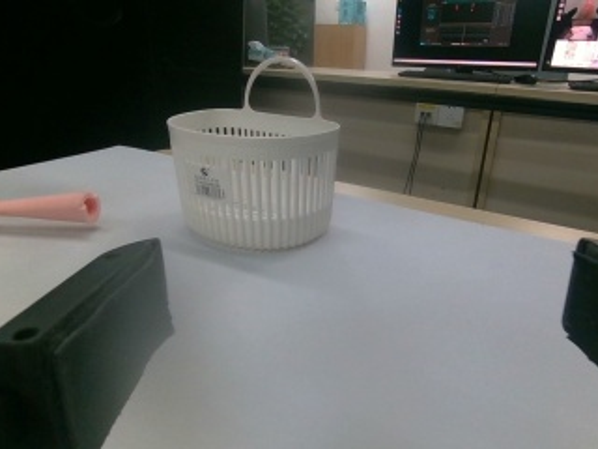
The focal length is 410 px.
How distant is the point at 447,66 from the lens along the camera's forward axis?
1.681 m

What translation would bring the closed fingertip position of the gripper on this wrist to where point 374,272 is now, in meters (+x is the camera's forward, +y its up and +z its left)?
(0.212, -0.032, -0.044)

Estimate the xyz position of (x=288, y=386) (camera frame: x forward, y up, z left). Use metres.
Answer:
(0.217, -0.086, 0.005)

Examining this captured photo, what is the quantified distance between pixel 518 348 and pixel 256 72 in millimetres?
337

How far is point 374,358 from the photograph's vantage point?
0.769 feet

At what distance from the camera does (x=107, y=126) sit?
4.355ft

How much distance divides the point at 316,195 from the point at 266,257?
0.224ft

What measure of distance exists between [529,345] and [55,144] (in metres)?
1.303

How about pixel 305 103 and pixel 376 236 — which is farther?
pixel 305 103

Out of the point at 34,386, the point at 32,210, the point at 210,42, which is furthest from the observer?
the point at 210,42

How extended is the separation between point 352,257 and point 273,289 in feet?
0.264

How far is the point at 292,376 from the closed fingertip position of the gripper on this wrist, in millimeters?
137

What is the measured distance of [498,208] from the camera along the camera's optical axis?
144.9 cm

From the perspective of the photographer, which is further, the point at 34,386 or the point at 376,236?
the point at 376,236

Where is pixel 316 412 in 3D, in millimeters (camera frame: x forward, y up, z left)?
(200, -93, -9)

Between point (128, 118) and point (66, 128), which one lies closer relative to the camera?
point (66, 128)

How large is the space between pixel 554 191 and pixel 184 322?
143.7 centimetres

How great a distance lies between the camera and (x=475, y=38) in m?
1.584

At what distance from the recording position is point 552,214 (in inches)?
53.47

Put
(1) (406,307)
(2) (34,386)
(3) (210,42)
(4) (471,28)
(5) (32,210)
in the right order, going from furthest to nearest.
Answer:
(4) (471,28) > (3) (210,42) > (5) (32,210) > (1) (406,307) > (2) (34,386)

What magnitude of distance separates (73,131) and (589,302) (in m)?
1.393

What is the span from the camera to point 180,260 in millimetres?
343

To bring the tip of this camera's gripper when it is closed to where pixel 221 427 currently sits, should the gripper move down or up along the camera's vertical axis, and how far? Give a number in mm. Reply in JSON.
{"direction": "down", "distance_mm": 90}

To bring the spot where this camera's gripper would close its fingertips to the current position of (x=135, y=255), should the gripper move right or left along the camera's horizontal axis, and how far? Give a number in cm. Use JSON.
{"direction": "left", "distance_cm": 4.8}

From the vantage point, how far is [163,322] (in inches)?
3.39

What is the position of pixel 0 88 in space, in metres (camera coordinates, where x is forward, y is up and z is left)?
(1.050, 0.334, 0.731)

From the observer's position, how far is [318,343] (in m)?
0.247
